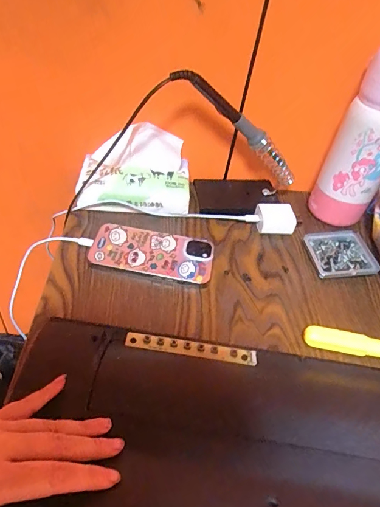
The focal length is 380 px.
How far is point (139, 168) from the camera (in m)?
0.460
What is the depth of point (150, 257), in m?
0.444
